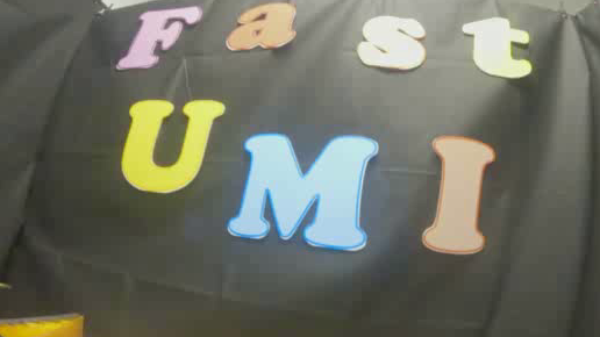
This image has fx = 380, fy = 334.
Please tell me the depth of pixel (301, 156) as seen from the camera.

around 92.3 centimeters

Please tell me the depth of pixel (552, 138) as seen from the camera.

around 78.3 centimeters

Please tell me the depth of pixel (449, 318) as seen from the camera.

around 71.6 centimeters

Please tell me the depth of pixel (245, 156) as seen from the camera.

around 95.8 centimeters

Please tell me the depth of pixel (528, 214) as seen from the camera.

around 74.6 centimeters

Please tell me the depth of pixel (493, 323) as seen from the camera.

around 68.5 centimeters

